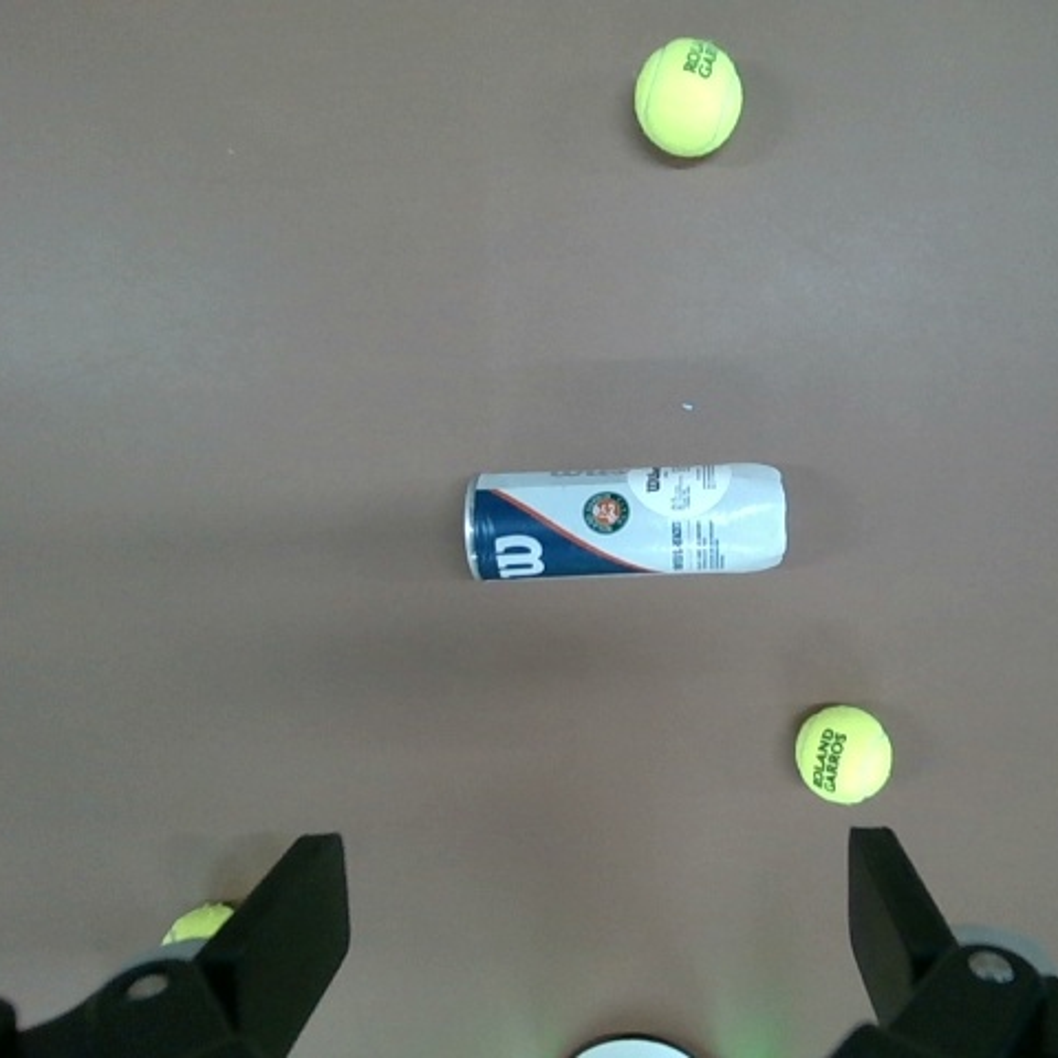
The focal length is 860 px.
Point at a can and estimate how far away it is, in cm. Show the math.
Pixel: (717, 516)
Edge pixels: (465, 527), (784, 516)
Size in pixels = √((784 - 465)² + (527 - 516)²) = 319 px
Real size ≈ 20.9 cm
Distance = focal length × real size / size in pixels = 860 × 20.9 / 319 = 56.3 cm
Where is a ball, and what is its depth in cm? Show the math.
Pixel: (686, 87)
Edge pixels: (635, 98), (741, 98)
Size in pixels = 741 - 635 = 106 px
Real size ≈ 6.6 cm
Distance = focal length × real size / size in pixels = 860 × 6.6 / 106 = 53.5 cm
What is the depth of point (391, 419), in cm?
61.9
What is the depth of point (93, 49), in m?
0.58
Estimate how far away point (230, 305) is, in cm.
60.7
